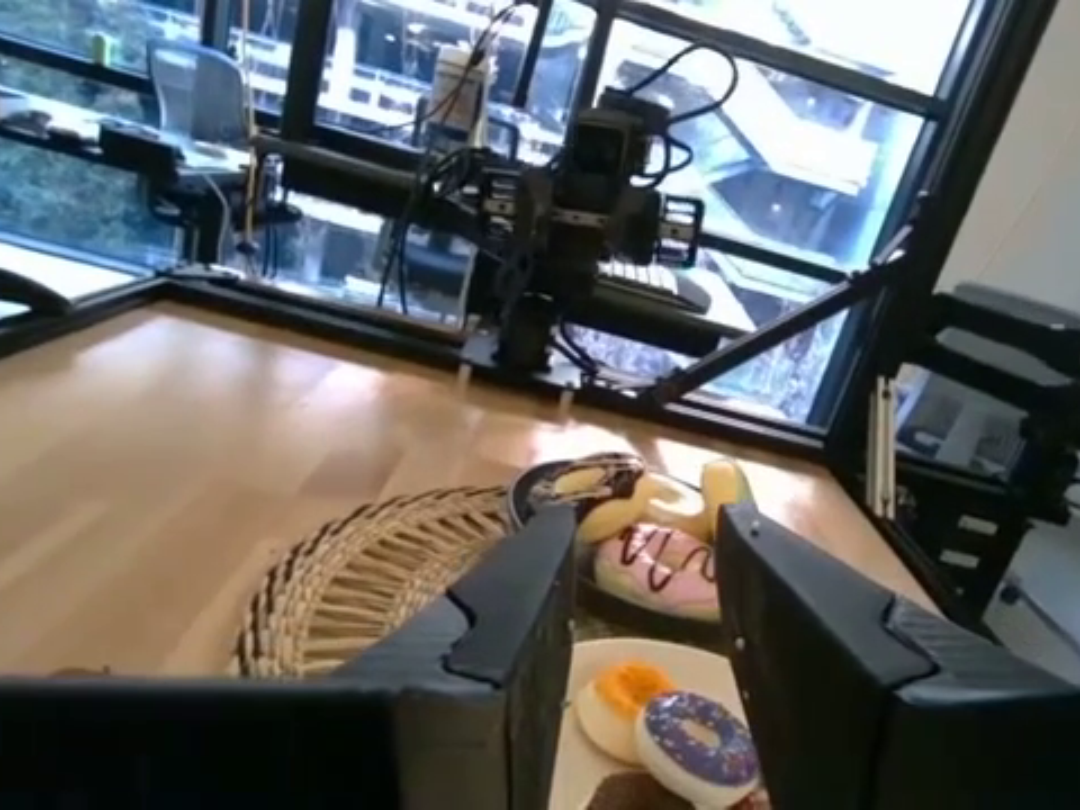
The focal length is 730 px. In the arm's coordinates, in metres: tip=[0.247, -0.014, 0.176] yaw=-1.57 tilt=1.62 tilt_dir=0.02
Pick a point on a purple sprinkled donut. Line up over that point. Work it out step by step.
Purple sprinkled donut: at (696, 730)
Going straight down, the gripper lands: below the picture
Gap right in the picture ≈ 0.073 m
Gap up in the picture ≈ 0.139 m
Picture right, in the arm's axes = (cos(yaw), sin(yaw)) = (cos(-1.57), sin(-1.57)) = (0.001, -1.000)
Picture up, in the arm's axes = (-sin(yaw), cos(yaw)) = (1.000, 0.001)
Move = gap right × picture right + gap up × picture up = 0.073 × (0.001, -1.000) + 0.139 × (1.000, 0.001) = (0.139, -0.073) m
New position = tip + move = (0.247, -0.014) + (0.139, -0.073) = (0.386, -0.087) m
Distance to move = √(0.139² + (-0.073)²) = 0.157 m
Already lined up (within 0.02 m)? 0.157 ≥ 0.02, so no
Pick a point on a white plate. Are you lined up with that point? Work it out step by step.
White plate: at (700, 673)
Going straight down, the gripper lands: below the picture
Gap right in the picture ≈ 0.093 m
Gap up in the picture ≈ 0.209 m
Picture right, in the arm's axes = (cos(yaw), sin(yaw)) = (cos(-1.57), sin(-1.57)) = (0.001, -1.000)
Picture up, in the arm's axes = (-sin(yaw), cos(yaw)) = (1.000, 0.001)
Move = gap right × picture right + gap up × picture up = 0.093 × (0.001, -1.000) + 0.209 × (1.000, 0.001) = (0.209, -0.093) m
New position = tip + move = (0.247, -0.014) + (0.209, -0.093) = (0.456, -0.107) m
Distance to move = √(0.209² + (-0.093)²) = 0.229 m
Lined up (within 0.02 m)? 0.229 ≥ 0.02, so no
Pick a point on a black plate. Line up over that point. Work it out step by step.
Black plate: at (615, 610)
Going straight down, the gripper lands: below the picture
Gap right in the picture ≈ 0.051 m
Gap up in the picture ≈ 0.250 m
Picture right, in the arm's axes = (cos(yaw), sin(yaw)) = (cos(-1.57), sin(-1.57)) = (0.001, -1.000)
Picture up, in the arm's axes = (-sin(yaw), cos(yaw)) = (1.000, 0.001)
Move = gap right × picture right + gap up × picture up = 0.051 × (0.001, -1.000) + 0.250 × (1.000, 0.001) = (0.250, -0.051) m
New position = tip + move = (0.247, -0.014) + (0.250, -0.051) = (0.497, -0.065) m
Distance to move = √(0.250² + (-0.051)²) = 0.255 m
Already lined up (within 0.02 m)? 0.255 ≥ 0.02, so no
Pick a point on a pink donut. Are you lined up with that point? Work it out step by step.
Pink donut: at (655, 561)
Going straight down, the gripper lands: below the picture
Gap right in the picture ≈ 0.072 m
Gap up in the picture ≈ 0.287 m
Picture right, in the arm's axes = (cos(yaw), sin(yaw)) = (cos(-1.57), sin(-1.57)) = (0.001, -1.000)
Picture up, in the arm's axes = (-sin(yaw), cos(yaw)) = (1.000, 0.001)
Move = gap right × picture right + gap up × picture up = 0.072 × (0.001, -1.000) + 0.287 × (1.000, 0.001) = (0.287, -0.072) m
New position = tip + move = (0.247, -0.014) + (0.287, -0.072) = (0.534, -0.086) m
Distance to move = √(0.287² + (-0.072)²) = 0.296 m
Lined up (within 0.02 m)? 0.296 ≥ 0.02, so no
